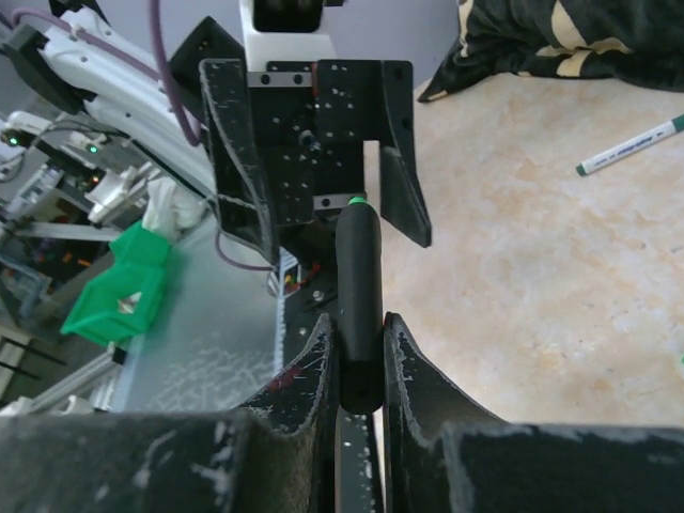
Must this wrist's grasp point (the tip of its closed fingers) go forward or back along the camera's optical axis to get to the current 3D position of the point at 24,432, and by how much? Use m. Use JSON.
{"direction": "back", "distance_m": 0.112}

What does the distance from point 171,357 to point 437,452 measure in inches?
31.92

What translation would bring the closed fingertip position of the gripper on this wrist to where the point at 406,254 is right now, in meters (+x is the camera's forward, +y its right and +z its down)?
(0.413, 0.071, -0.023)

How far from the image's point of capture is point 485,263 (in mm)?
475

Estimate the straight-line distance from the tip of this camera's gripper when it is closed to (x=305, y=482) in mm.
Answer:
99

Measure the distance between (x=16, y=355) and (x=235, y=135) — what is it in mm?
4035

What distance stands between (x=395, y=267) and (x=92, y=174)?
1273mm

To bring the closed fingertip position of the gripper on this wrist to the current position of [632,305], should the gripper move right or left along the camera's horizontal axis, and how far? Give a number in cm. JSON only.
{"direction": "right", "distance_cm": 22.7}

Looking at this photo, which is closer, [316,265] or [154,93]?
[154,93]

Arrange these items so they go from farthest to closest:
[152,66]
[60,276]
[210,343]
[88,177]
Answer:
[60,276], [88,177], [210,343], [152,66]

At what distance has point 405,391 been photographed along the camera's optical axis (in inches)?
3.27

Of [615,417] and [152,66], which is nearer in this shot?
[615,417]

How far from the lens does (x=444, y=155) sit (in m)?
0.623

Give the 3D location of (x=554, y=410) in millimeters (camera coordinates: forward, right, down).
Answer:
(350, 168, 122)

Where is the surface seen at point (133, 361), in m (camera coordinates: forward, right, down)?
(0.858, -0.373, 0.189)

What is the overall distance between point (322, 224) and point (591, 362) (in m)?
0.391

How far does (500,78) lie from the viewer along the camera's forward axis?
2.093 feet

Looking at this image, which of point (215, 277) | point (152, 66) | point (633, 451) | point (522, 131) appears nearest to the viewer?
point (633, 451)

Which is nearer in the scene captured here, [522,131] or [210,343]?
[522,131]

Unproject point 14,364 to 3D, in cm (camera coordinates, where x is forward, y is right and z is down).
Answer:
(347.6, -233.3, 77.7)

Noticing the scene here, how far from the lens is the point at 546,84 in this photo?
0.568m

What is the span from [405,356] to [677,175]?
41.6 cm

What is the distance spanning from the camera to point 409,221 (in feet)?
0.857

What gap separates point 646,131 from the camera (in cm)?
42.4

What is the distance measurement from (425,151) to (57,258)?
3.437m

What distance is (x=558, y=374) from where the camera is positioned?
0.364 m

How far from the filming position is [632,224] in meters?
0.391
